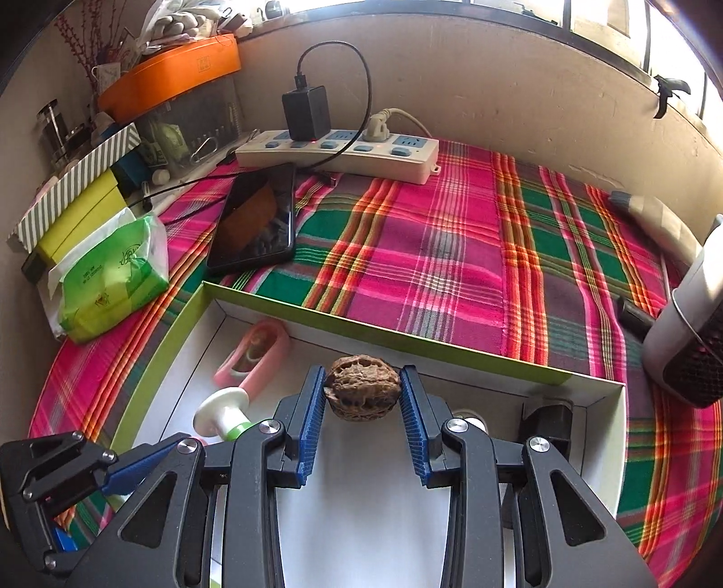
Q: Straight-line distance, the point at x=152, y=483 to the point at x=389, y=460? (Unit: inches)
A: 4.0 in
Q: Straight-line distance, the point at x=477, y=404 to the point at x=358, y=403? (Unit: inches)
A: 2.6 in
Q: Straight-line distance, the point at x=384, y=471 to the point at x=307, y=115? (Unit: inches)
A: 13.0 in
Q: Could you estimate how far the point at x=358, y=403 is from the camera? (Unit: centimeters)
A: 10.6 cm
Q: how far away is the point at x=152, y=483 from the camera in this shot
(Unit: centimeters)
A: 4.7 cm
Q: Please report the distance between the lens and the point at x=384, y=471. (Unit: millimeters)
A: 114 mm
